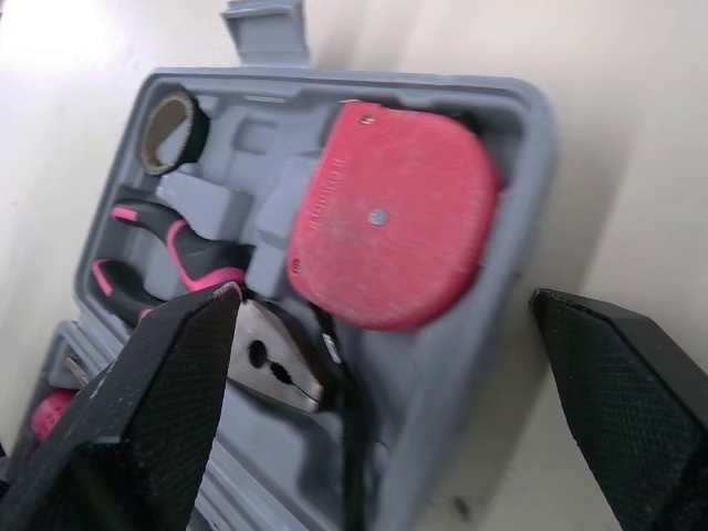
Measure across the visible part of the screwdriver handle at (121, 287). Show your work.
Real size ≈ 1.9 cm
Endpoints: (105, 303), (137, 273)
Size in the image = √((137 - 105)² + (303 - 273)²) = 44 px
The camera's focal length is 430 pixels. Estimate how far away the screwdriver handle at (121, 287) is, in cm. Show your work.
Distance = focal length · real size / size in the image = 430 · 1.9 / 44 = 18.6 cm
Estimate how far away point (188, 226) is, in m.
0.171
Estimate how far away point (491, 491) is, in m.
0.102
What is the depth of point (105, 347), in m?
0.187
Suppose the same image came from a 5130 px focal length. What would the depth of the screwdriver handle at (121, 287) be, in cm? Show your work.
Distance = focal length · real size / size in the image = 5130 · 1.9 / 44 = 221.5 cm
